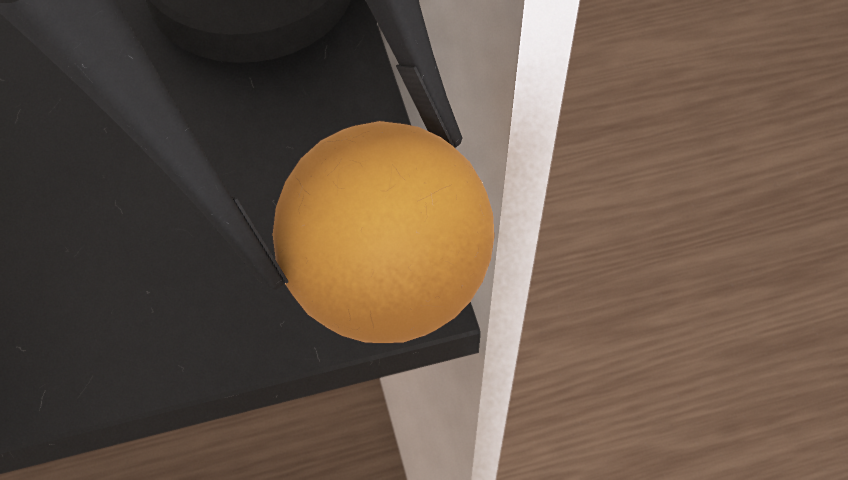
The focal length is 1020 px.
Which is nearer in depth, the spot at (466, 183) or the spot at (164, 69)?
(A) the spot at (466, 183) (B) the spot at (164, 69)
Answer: (A) the spot at (466, 183)
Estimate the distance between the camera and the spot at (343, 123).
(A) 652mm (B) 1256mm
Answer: (A) 652mm
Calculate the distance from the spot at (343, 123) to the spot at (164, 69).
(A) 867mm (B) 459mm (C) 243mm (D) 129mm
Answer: (D) 129mm
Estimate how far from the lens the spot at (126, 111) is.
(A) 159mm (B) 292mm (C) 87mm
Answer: (B) 292mm
